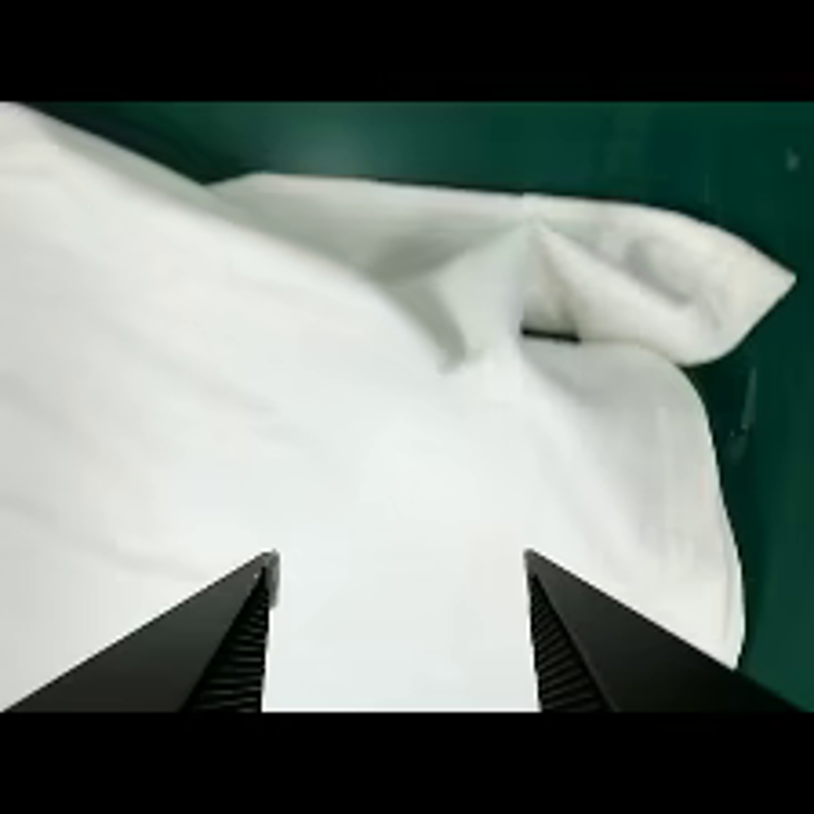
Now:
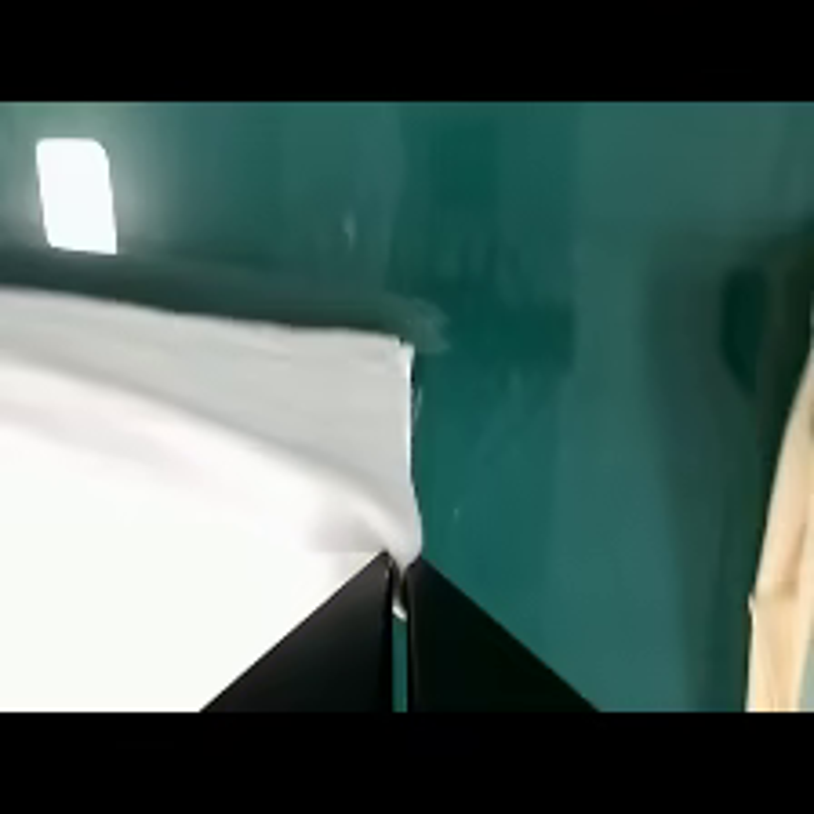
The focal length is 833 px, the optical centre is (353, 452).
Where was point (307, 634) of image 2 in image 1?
on the gripper
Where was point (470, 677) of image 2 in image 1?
on the gripper
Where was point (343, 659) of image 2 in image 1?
on the gripper
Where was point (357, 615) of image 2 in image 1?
on the gripper
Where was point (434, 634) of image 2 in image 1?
on the gripper
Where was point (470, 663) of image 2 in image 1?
on the gripper
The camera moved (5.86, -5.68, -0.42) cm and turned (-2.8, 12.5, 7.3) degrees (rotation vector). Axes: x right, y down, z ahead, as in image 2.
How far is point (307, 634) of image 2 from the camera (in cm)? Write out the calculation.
Match in image 1: it moves with the camera, so can't triangulate
Estimated depth ≈ 12.7 cm
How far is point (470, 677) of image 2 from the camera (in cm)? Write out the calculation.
Match in image 1: it moves with the camera, so can't triangulate
Estimated depth ≈ 11.1 cm
